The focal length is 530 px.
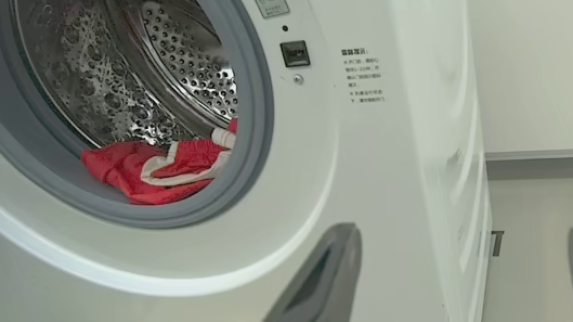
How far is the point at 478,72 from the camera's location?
0.914 meters

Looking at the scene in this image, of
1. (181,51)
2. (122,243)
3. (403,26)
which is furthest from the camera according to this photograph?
(181,51)

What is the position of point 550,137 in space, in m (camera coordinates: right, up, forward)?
(0.472, 0.053, 0.902)

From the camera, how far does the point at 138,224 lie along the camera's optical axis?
59.5cm

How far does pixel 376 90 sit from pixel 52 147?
38.0 centimetres

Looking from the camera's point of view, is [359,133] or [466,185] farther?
[466,185]

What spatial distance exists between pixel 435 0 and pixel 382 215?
0.722ft

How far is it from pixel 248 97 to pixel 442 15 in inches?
8.68

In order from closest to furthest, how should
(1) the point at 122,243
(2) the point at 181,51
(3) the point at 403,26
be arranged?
1. (3) the point at 403,26
2. (1) the point at 122,243
3. (2) the point at 181,51

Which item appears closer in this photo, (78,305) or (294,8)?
(294,8)

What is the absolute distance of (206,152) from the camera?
622 millimetres

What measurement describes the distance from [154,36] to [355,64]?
0.466 metres

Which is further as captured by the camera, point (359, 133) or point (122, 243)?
point (122, 243)

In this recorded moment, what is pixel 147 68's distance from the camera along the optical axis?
2.605 ft

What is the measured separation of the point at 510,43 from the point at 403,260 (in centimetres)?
56.6

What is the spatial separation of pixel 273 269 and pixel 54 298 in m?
0.277

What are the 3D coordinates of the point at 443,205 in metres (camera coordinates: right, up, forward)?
(0.147, -0.040, 0.497)

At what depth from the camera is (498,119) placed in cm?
93.0

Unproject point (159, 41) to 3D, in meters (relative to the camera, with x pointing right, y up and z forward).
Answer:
(-0.163, 0.158, 0.821)

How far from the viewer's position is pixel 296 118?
18.79 inches

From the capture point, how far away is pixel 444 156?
51.2cm

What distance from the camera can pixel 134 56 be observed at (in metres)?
0.799

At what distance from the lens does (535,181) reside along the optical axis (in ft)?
3.202
